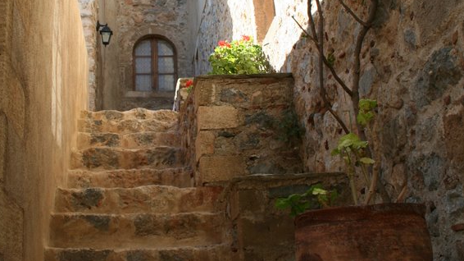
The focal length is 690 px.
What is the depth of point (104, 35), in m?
9.617
